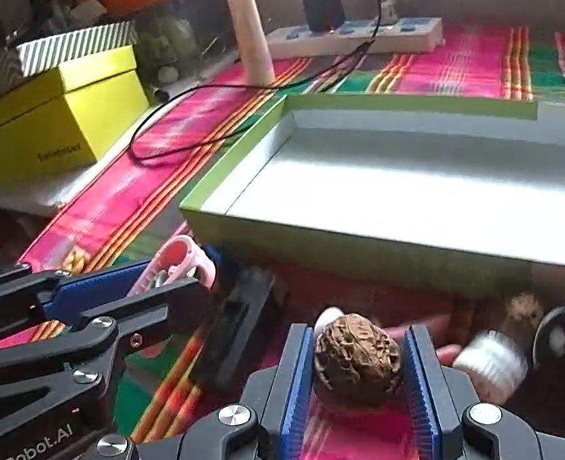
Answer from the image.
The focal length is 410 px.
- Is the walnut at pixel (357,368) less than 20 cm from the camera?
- Yep
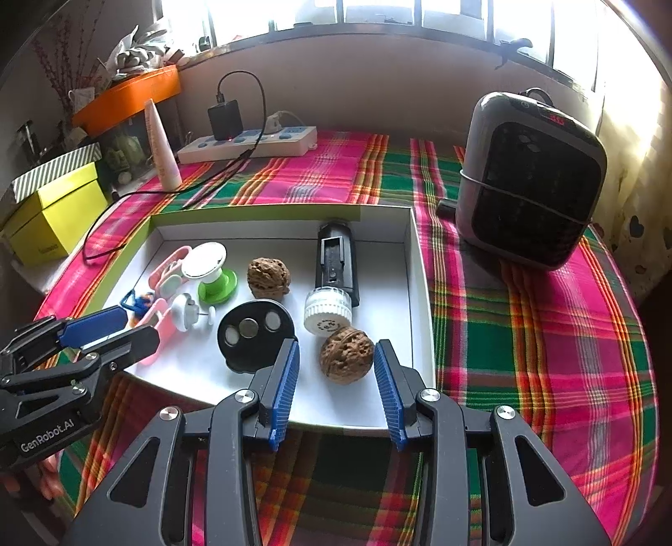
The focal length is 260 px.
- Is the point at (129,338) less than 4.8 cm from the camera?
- Nope
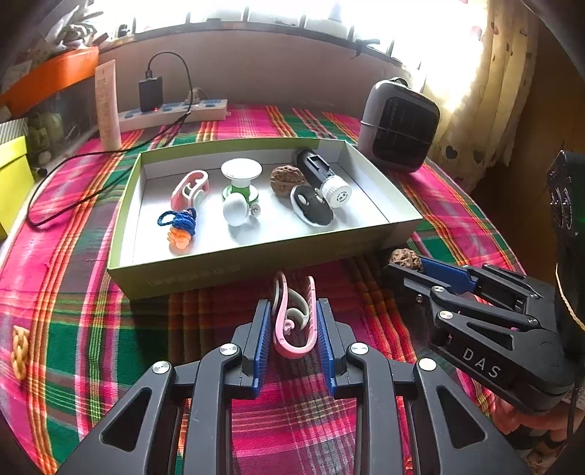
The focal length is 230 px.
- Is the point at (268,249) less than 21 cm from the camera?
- Yep
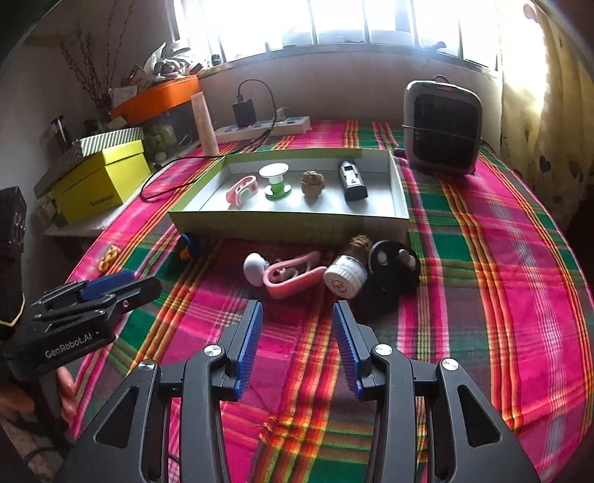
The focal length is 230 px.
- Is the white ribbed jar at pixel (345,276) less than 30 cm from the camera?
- Yep
